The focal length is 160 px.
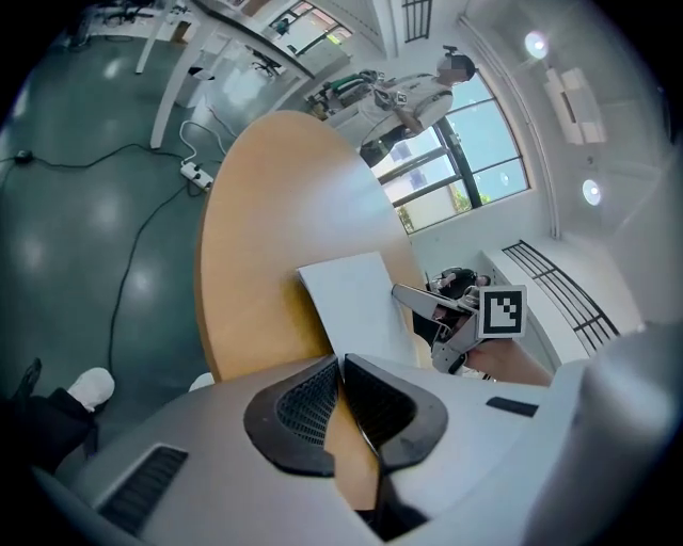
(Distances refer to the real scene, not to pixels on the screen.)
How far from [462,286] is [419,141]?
3.545 m

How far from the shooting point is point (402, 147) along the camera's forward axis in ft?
10.500

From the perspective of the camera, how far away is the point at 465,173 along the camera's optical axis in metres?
2.892

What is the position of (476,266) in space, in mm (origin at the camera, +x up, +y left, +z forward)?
(295, -3812, 3651)

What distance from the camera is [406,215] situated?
13.162 ft

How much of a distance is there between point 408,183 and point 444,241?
1775mm

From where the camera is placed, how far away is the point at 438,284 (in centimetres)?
222.5

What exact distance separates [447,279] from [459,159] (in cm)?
317.7

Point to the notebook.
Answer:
(358, 303)

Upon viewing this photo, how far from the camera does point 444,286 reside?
86.98 inches

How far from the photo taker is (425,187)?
3482 millimetres

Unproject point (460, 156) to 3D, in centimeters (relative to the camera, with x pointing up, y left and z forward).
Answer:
(288.4, -290.4, 274.9)

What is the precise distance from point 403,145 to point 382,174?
0.916 meters

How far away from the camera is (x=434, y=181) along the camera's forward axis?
3335 mm

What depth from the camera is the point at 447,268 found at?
4.013 m
